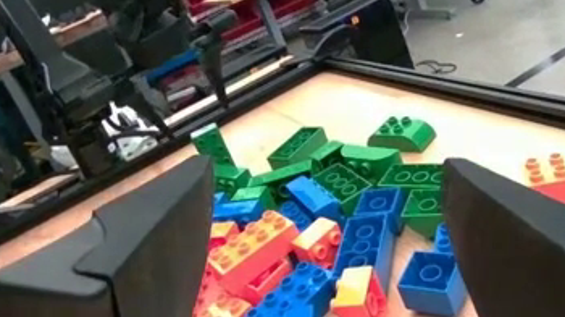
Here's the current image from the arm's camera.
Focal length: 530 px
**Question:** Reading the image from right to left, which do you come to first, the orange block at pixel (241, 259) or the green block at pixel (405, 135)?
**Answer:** the green block

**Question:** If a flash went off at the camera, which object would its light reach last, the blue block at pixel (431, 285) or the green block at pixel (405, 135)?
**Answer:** the green block

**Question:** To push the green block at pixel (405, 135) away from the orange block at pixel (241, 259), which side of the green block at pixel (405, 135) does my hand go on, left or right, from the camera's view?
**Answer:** left

